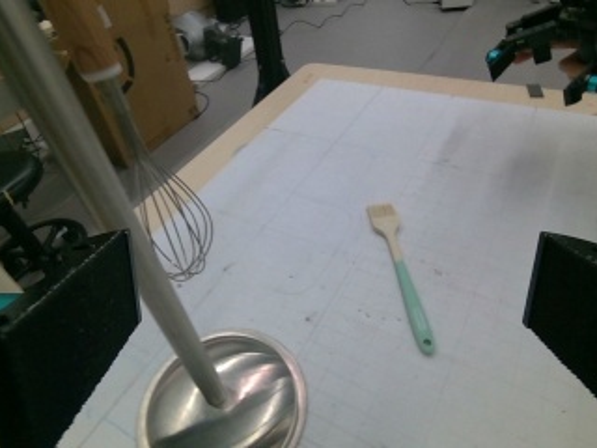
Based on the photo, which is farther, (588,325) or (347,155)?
(347,155)

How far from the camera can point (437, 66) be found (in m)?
2.12

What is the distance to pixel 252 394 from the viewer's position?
34.8 cm

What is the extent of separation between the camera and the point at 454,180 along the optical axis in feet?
1.74

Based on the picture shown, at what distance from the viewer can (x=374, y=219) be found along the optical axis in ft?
1.60

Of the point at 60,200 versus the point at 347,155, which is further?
the point at 60,200

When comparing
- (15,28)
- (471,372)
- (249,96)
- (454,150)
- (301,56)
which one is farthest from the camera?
(301,56)

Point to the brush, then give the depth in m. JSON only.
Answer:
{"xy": [400, 275], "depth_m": 0.425}

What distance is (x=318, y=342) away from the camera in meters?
0.39

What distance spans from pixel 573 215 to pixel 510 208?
65mm

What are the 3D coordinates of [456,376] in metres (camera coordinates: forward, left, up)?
(0.348, -0.135, -0.130)

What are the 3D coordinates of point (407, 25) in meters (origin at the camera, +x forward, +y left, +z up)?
(2.565, -0.691, 1.260)

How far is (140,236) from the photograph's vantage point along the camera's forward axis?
20.8cm

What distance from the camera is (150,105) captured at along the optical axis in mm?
1790

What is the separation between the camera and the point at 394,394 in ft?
1.12

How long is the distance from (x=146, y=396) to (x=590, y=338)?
36.3 centimetres

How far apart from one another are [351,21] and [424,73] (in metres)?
0.93

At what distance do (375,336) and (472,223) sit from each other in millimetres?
190
